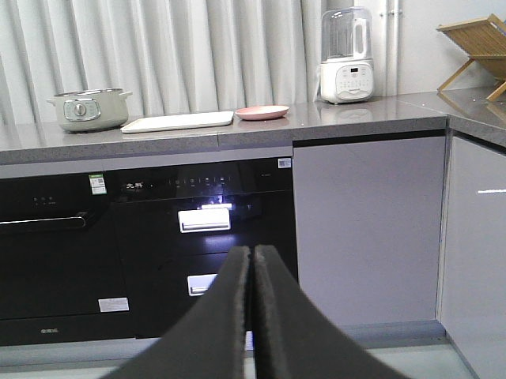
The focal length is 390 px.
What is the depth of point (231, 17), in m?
1.670
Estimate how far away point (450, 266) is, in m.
1.255
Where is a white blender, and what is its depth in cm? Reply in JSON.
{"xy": [346, 80], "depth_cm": 156.1}
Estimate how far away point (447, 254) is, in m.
1.274
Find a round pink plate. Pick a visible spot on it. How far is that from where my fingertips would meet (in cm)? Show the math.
Where the fingertips would meet: at (252, 275), depth ~ 12.0 cm
Round pink plate: at (278, 110), depth ~ 146.9 cm
Ahead = object depth - fingertip depth = 146.9 - 12.0 = 134.9 cm
Right of the fingertips ~ 9.8 cm
Down from the fingertips ~ -28.5 cm
Straight-line distance = sqrt(ahead**2 + right**2 + down**2) = sqrt(134.9**2 + 9.8**2 + (-28.5)**2) = 138.2 cm
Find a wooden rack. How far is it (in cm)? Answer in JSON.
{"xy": [480, 37], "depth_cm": 142.7}
